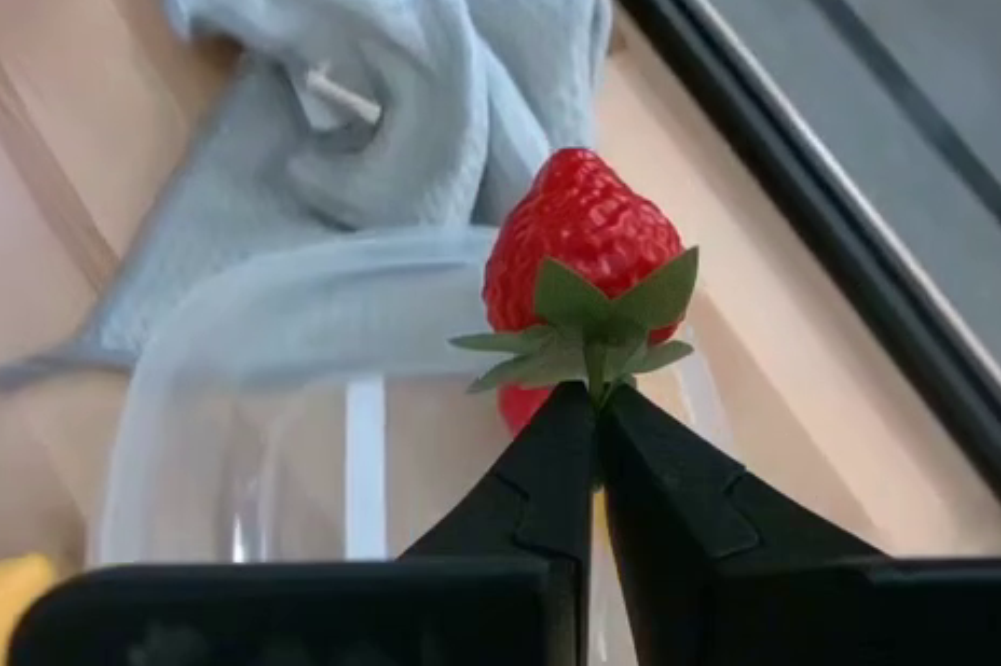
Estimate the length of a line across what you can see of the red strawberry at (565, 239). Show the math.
Real span ≈ 3.2 cm
Endpoints: (484, 296), (633, 192)
Apparent span = sqrt((633 - 484)^2 + (296 - 192)^2) = 182 px
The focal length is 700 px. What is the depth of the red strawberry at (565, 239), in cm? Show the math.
Depth = focal length * real span / apparent span = 700 * 3.2 / 182 = 12.3 cm
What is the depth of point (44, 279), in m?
0.230
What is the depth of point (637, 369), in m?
0.114
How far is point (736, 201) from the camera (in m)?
0.298
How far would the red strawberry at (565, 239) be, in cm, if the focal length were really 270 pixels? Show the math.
Depth = focal length * real span / apparent span = 270 * 3.2 / 182 = 4.7 cm
